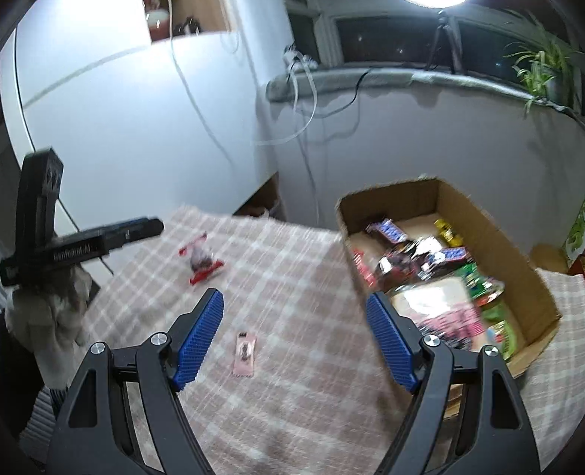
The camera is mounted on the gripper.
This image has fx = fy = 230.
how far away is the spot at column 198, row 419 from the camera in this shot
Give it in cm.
about 15.8 centimetres

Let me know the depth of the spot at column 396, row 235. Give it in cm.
about 25.5 centimetres

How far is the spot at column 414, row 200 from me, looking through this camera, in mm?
about 288 millimetres

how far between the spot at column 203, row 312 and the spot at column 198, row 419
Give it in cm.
about 17.1 centimetres

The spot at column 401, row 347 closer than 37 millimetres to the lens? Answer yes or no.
no

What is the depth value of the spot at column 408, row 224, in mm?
about 293 millimetres

